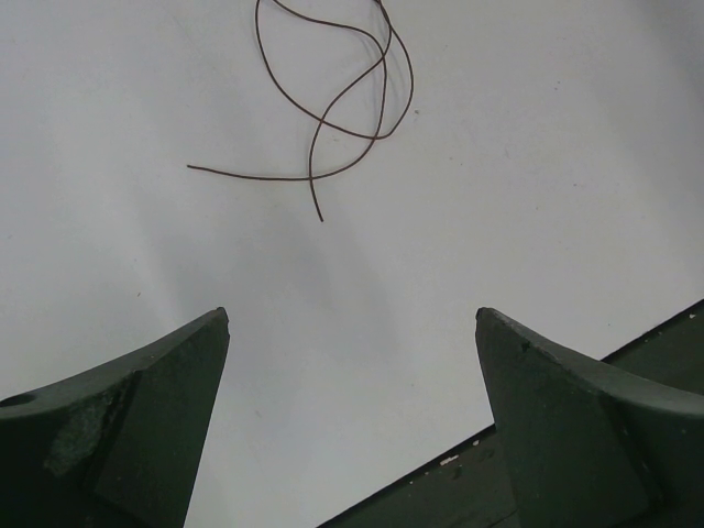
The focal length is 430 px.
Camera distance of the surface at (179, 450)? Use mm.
108 mm
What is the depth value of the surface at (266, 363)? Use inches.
12.8 in
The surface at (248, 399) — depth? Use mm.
322 mm
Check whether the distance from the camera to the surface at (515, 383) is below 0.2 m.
yep
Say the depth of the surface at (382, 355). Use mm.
334 mm
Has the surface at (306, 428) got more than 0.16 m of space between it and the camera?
yep
